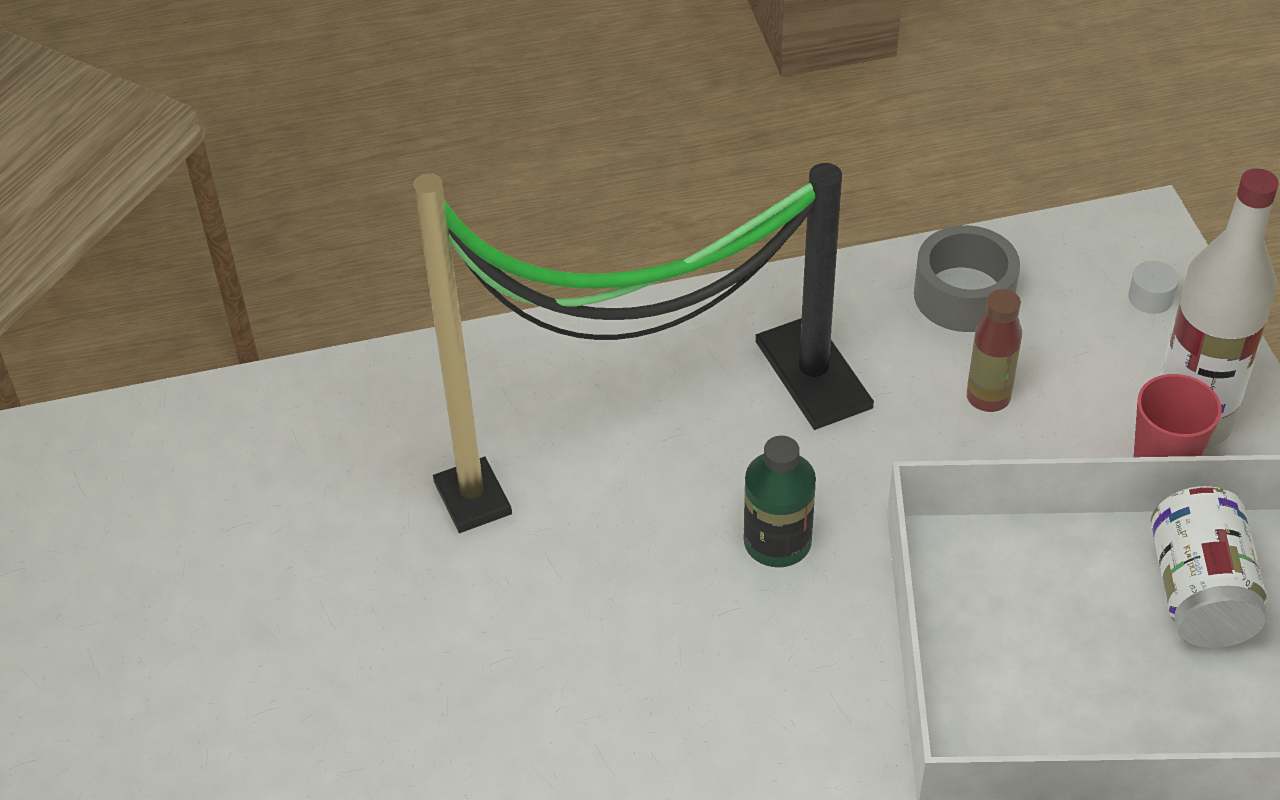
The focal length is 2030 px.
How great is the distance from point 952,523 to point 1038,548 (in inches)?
3.09

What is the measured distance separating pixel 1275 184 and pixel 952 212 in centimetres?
134.4

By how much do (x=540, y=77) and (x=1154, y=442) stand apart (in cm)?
165.9

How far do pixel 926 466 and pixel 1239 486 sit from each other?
28.1 cm

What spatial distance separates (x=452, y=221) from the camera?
1.58 m

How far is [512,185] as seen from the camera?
10.035 feet

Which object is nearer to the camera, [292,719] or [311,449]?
[292,719]

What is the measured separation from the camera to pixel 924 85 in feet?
10.44

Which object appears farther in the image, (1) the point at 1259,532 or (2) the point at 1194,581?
(1) the point at 1259,532

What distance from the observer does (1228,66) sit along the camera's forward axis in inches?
125.77

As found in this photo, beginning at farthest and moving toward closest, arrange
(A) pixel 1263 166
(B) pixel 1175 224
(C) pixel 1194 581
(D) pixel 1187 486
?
(A) pixel 1263 166
(B) pixel 1175 224
(D) pixel 1187 486
(C) pixel 1194 581

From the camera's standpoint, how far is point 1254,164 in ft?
10.00

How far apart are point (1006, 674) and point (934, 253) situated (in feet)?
1.53

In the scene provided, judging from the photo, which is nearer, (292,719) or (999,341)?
(292,719)

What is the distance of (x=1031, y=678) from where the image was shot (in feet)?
5.60

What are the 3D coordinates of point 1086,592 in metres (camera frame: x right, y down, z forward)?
(0.388, 0.167, 1.762)

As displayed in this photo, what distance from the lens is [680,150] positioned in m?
3.10

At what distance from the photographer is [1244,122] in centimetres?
310.9

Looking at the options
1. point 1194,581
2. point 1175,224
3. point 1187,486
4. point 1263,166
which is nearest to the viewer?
point 1194,581

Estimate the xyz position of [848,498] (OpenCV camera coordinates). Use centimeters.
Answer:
(18.9, 8.9, 183.8)

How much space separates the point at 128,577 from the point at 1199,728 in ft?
3.06

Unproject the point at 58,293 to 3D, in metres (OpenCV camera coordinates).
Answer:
(-0.842, -0.154, 2.935)

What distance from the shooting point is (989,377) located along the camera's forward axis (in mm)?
1865
